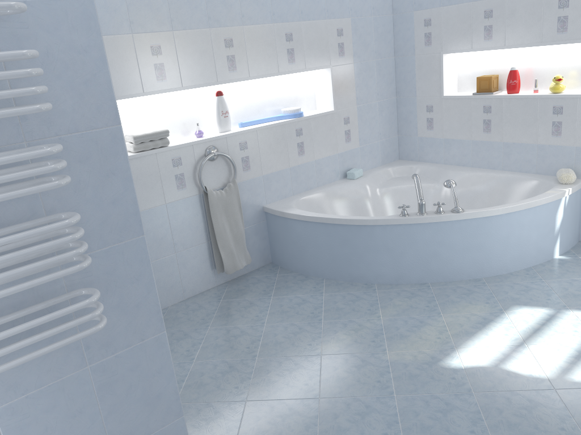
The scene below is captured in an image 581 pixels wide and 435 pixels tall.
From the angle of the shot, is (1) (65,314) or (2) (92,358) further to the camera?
(2) (92,358)

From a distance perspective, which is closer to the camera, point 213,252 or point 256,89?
point 213,252

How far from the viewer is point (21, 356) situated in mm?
1228

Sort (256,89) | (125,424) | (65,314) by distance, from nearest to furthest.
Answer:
(65,314), (125,424), (256,89)

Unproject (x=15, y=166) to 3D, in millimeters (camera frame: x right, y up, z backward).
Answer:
(-671, 124, -1225)

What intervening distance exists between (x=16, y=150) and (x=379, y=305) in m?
2.23

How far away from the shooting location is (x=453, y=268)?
3130mm

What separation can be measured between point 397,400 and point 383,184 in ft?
7.36

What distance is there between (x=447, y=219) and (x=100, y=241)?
2170 millimetres

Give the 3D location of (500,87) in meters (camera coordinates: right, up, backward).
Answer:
(1.60, 0.99, -3.82)

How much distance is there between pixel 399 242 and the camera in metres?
3.11

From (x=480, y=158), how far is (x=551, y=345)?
185 centimetres

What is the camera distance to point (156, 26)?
289cm

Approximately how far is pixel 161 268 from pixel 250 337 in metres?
0.79

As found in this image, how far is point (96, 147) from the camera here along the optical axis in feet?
4.53

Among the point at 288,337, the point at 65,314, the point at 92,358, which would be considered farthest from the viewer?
the point at 288,337

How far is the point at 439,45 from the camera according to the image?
390cm

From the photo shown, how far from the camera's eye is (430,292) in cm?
305

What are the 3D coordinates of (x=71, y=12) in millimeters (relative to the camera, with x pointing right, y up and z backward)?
(-558, 525, -1284)

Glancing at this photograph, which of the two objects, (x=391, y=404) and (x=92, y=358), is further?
(x=391, y=404)

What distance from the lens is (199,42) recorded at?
3078 millimetres

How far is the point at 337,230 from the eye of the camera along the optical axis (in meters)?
3.22

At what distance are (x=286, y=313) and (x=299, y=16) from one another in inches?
81.0
